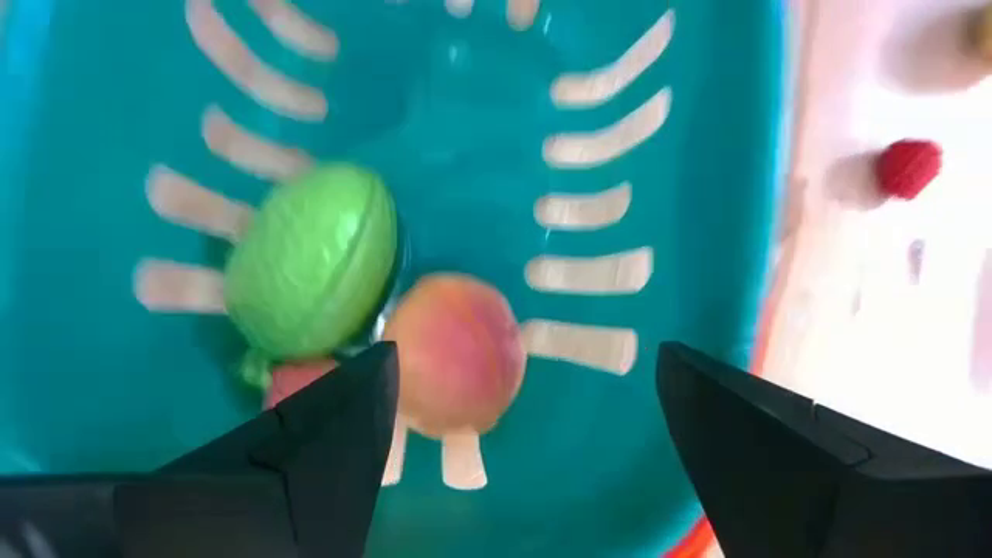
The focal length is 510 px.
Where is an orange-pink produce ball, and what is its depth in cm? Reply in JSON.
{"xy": [453, 327], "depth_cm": 16.6}
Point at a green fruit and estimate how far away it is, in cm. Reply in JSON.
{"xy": [315, 250], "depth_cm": 15.2}
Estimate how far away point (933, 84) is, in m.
0.246
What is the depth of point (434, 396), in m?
0.167
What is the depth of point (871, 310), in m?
0.231
